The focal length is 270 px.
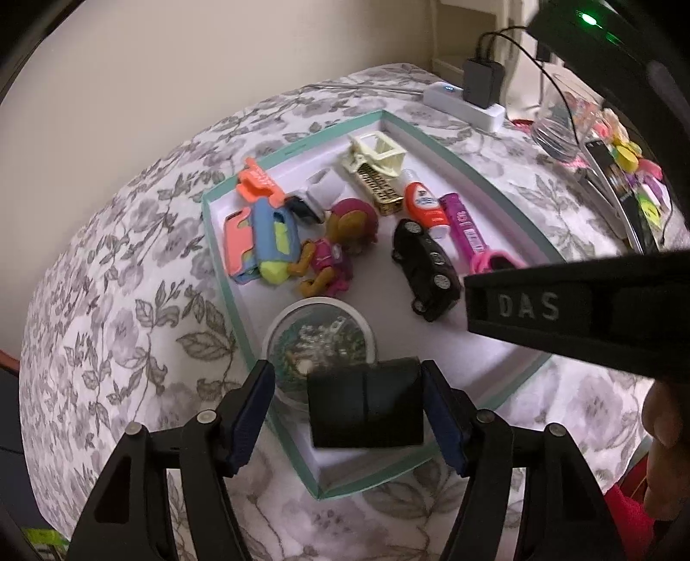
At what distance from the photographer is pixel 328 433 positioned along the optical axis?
110mm

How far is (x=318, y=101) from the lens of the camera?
1.119ft

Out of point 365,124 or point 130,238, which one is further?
point 130,238

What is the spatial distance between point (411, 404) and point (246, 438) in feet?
0.222

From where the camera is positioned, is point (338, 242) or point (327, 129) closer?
point (338, 242)

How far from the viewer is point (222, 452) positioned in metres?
0.063

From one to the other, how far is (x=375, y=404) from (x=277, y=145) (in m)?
0.328

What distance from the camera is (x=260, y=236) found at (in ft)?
0.636

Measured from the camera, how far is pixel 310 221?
0.214m

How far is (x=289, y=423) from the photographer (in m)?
0.156

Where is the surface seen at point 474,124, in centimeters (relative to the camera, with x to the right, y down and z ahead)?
(17.4, -22.9, 26.6)

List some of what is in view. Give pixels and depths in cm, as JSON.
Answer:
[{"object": "round bead tin", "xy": [319, 337], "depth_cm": 15.6}, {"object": "black charger block", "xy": [367, 406], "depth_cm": 10.8}]

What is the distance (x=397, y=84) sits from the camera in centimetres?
34.1

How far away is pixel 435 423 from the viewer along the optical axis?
0.292 ft

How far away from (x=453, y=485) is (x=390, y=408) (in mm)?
92

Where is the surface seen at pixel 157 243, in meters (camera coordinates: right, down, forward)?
(-0.235, -0.067, 0.270)

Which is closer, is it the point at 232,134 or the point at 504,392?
the point at 504,392

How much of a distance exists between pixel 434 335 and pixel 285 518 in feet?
0.555
